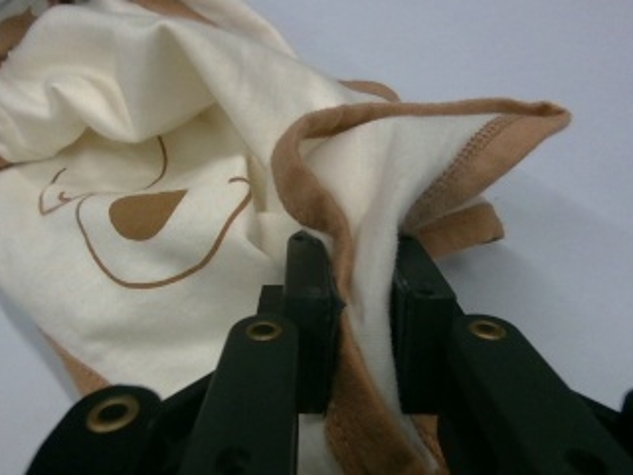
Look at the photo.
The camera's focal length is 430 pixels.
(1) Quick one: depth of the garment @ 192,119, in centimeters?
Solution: 17.0
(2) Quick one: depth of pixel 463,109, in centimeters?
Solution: 10.3
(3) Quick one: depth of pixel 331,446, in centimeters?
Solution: 8.1
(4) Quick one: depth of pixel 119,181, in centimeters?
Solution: 16.6
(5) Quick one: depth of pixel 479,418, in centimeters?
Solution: 5.7
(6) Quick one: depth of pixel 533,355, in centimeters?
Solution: 6.4
